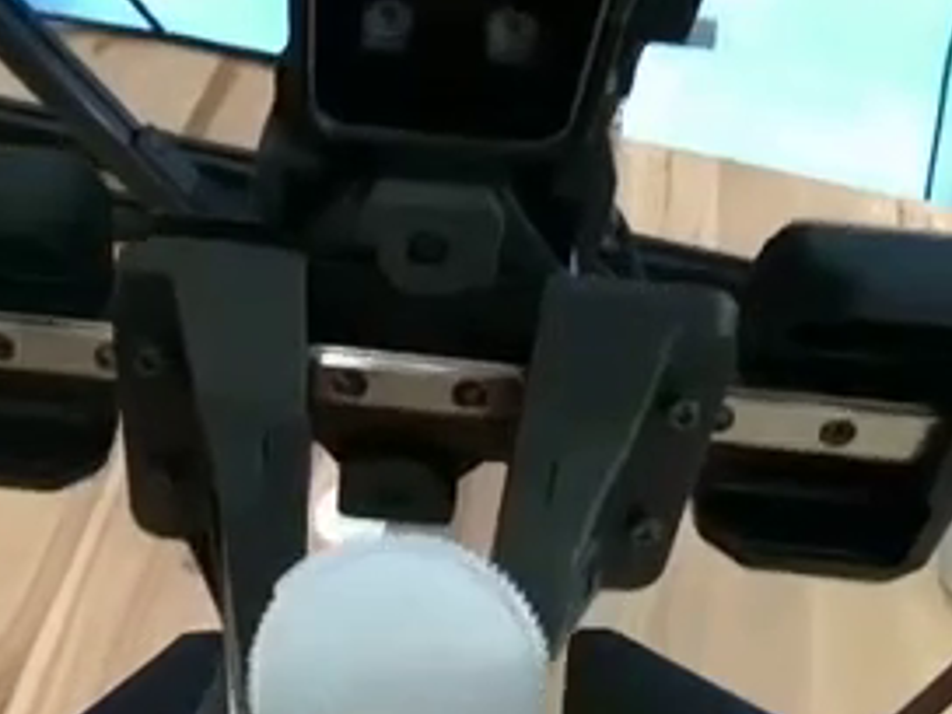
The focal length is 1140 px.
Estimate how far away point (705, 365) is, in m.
0.165
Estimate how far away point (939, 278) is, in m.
0.172
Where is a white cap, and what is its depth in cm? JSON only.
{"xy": [400, 656], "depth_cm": 9.9}
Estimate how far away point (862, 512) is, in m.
0.187
